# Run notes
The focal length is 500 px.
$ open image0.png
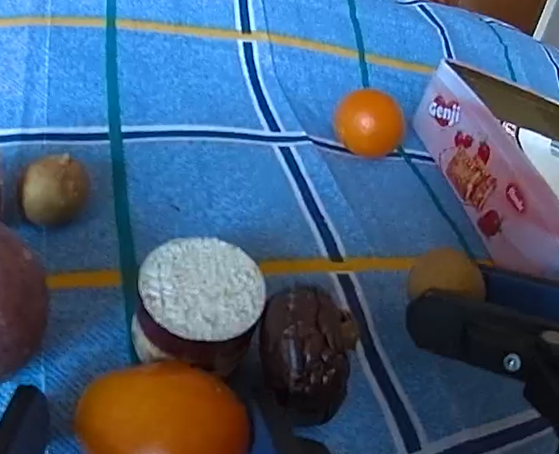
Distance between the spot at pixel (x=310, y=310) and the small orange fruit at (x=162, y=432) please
The distance is about 4.9 centimetres.

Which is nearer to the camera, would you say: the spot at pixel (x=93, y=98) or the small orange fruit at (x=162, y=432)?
The small orange fruit at (x=162, y=432), by the look of it.

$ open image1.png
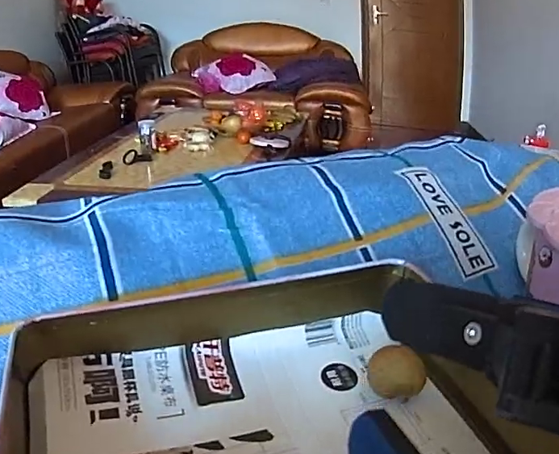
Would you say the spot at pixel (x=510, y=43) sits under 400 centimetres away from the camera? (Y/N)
Y.

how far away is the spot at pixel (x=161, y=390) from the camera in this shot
Somewhere near 21.9 centimetres.

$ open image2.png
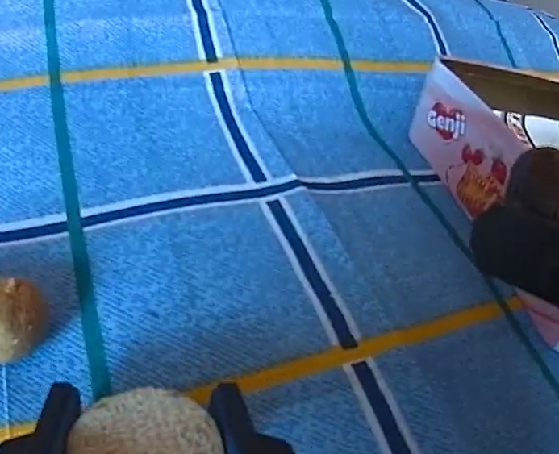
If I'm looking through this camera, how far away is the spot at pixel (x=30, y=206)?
It's about 17.1 centimetres away.

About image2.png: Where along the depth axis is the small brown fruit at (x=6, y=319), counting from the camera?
Roughly 11.8 centimetres from the viewpoint.

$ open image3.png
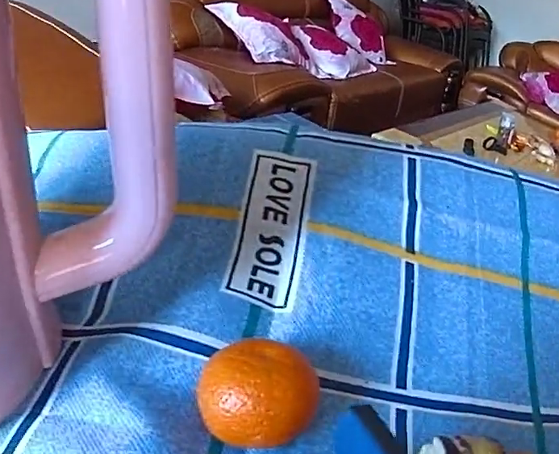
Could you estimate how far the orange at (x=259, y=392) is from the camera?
16.7 centimetres or so.

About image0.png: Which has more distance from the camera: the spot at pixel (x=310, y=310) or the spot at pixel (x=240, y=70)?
The spot at pixel (x=240, y=70), I'd say.

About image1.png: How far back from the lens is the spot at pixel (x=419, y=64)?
Maybe 404.3 centimetres.

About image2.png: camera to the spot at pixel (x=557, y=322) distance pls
About 17.6 centimetres.

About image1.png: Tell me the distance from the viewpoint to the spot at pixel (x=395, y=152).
Estimated at 39.3 centimetres.

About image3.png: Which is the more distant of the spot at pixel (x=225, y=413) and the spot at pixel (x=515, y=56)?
The spot at pixel (x=515, y=56), I'd say.

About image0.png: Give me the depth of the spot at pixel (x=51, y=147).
It's 18.8 centimetres away.

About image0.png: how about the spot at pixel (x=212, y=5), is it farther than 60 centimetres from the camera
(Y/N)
N.

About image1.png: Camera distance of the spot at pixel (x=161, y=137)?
Approximately 182.4 centimetres.

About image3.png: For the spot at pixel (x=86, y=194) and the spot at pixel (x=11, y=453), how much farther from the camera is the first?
Looks like 12.1 centimetres.

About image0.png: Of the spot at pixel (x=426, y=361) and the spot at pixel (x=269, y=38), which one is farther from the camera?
The spot at pixel (x=269, y=38) is the more distant one.

